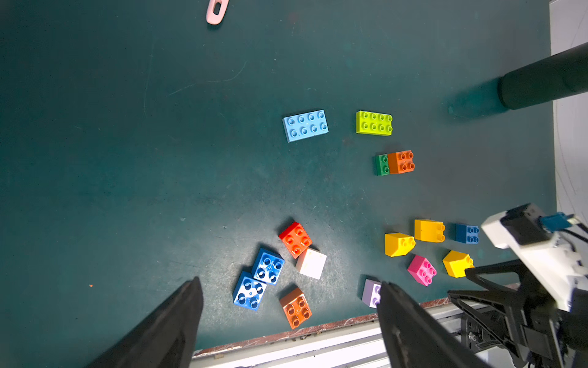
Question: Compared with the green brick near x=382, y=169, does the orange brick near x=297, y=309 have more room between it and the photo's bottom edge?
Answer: no

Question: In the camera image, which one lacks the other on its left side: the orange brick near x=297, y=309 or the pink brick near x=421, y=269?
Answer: the orange brick

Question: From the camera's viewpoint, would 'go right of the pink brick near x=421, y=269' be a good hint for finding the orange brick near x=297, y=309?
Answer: no

